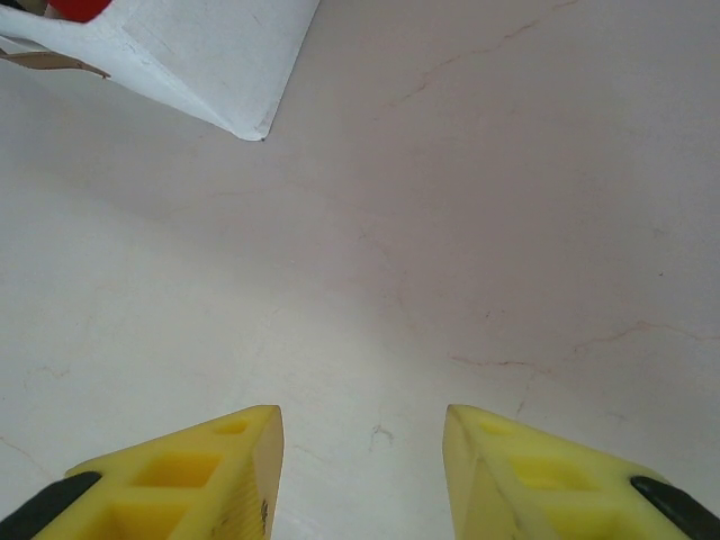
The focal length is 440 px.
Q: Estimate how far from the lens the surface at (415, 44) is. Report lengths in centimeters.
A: 25.3 cm from the camera.
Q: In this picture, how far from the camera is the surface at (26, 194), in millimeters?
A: That's 323 mm.
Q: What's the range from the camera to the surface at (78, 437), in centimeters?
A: Its depth is about 26.1 cm.
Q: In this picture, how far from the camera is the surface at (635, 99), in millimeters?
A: The camera is 210 mm from the surface at (635, 99).
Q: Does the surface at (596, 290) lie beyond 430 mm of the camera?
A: No
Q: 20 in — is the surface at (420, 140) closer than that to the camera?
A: Yes
